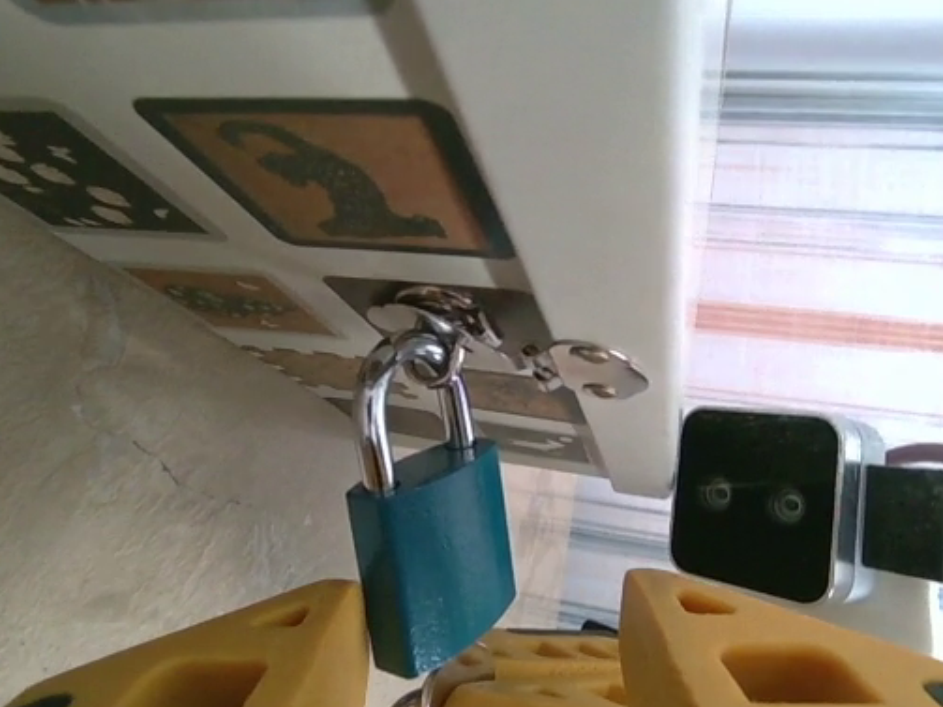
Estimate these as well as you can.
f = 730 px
The estimated length of the padlock at (428, 512) is 4 cm.
The padlock at (428, 512) is at a depth of 9 cm.
